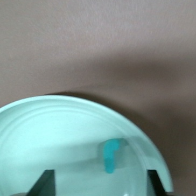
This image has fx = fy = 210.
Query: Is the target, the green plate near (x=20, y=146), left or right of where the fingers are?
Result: Left.
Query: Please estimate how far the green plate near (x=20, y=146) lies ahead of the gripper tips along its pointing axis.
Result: 4.1 centimetres.
